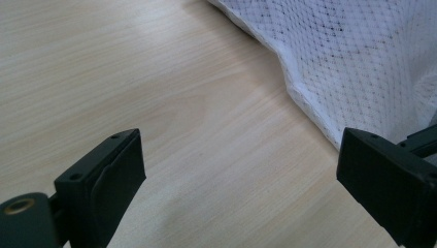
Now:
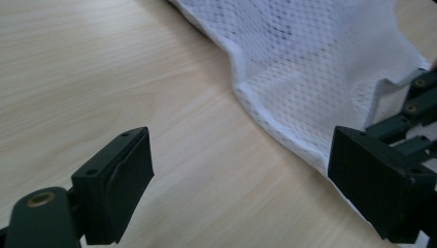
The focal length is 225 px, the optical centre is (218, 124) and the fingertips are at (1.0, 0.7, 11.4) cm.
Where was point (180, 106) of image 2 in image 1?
[230, 108]
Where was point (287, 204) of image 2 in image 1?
[344, 208]
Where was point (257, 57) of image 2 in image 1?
[306, 55]
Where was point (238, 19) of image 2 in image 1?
[286, 18]
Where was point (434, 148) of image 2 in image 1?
out of view
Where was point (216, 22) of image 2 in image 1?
[263, 23]
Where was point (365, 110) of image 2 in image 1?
[432, 107]
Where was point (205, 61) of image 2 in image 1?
[252, 62]
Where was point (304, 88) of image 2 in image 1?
[364, 86]
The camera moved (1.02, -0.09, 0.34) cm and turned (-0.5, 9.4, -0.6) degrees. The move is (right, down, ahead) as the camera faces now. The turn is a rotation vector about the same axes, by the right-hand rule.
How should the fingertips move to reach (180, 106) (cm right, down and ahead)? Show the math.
Same point in image 1: (230, 108)
Lens distortion: small
Corrected for the turn = (230, 108) rotated by (0.5, -9.4, 0.6) degrees = (193, 106)
Shift in x = 193 - 180 = 13 px
Pixels from centre = 193 - 218 = -25 px
Depth = (focal length * move right - pixels from centre * move ahead) / shift = (225 * 1.02 - (-25) * 0.34) / 13 = (229.5 - (-8.5)) / 13 = 238 / 13 = 18.3 cm
Right of the camera = (x - centre x) * depth / focal length = (180 - 218) * 18.3 / 225 = -3.1 cm
Down from the camera = (y - centre y) * depth / focal length = (106 - 124) * 18.3 / 225 = -1.5 cm
Offset = (right, down, depth) - fingertips = (-3.1, -1.5, 18.3) - (1.0, 0.7, 11.4) = (-4.1, -2.2, 6.9) cm
Is that point where the fingertips would close? no
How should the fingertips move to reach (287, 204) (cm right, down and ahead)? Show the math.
Same point in image 1: (344, 208)
Lens distortion: small, but there's too little parallax to triangulate reliably
Depth by eye ≈ 17.0 cm
Right of the camera = (x - centre x) * depth / focal length = (287 - 218) * 17.0 / 225 = 5.2 cm
Down from the camera = (y - centre y) * depth / focal length = (204 - 124) * 17.0 / 225 = 6.0 cm
Offset = (right, down, depth) - fingertips = (5.2, 6.0, 17.0) - (1.0, 0.7, 11.4) = (4.2, 5.3, 5.6) cm
Is that point where the fingertips would close? no
